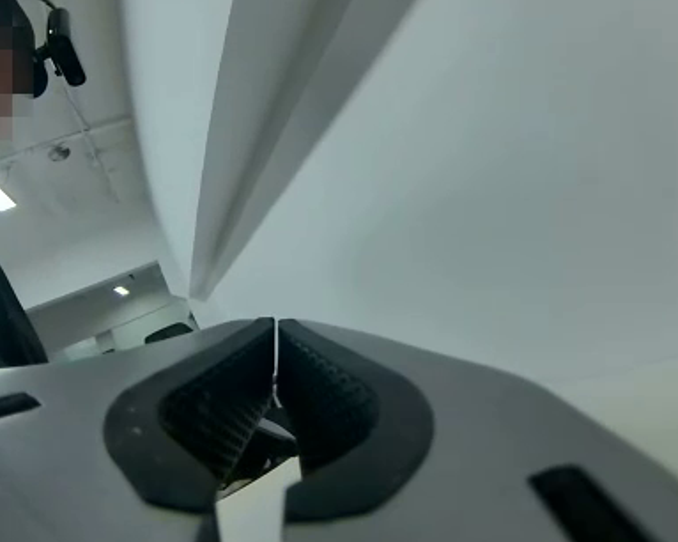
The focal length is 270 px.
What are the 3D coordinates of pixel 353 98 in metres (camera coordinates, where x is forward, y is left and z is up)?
(0.361, -0.033, 0.263)

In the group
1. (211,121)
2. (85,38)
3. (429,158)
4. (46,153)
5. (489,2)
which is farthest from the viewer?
(46,153)

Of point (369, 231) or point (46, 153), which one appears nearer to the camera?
point (369, 231)

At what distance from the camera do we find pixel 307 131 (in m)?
0.469

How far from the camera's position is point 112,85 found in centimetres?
116.0

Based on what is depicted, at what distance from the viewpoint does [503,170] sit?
0.285m

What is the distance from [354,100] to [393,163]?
11.8 centimetres

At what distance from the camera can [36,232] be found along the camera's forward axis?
6.329 ft

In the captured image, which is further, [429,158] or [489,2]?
[429,158]

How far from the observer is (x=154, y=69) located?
54.9 cm

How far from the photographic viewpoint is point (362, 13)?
0.265 metres

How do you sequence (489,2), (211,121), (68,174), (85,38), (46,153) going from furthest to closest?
(68,174)
(46,153)
(85,38)
(211,121)
(489,2)

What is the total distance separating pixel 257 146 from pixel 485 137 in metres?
0.531

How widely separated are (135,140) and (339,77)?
96.86 inches

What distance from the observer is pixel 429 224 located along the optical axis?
0.395 meters

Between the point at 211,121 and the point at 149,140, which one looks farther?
the point at 149,140

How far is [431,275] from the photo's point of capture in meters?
0.442

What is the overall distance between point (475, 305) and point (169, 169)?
3.688 feet

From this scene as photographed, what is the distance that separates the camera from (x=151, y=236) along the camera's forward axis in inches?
105.87

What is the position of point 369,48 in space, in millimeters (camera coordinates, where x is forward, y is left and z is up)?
(295, -59, 302)

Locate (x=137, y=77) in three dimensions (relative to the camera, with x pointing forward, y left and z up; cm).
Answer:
(80.1, 94.7, 89.1)

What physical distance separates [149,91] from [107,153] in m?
1.748

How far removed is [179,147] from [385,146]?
0.637 metres
